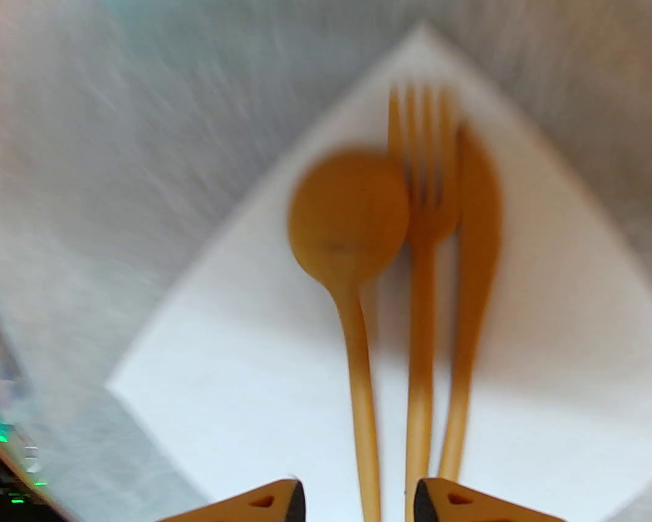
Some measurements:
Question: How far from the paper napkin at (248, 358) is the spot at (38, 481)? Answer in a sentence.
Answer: That's roughly 9.7 in.

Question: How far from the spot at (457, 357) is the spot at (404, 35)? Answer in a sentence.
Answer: That's roughly 4.4 in.

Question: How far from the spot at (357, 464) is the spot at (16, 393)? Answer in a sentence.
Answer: That's roughly 8.6 in.

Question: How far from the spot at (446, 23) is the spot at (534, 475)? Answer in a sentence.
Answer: That's roughly 6.8 in.

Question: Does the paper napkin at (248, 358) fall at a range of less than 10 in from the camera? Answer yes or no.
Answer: Yes.

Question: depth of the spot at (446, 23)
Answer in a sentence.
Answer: It's 4.8 in away.

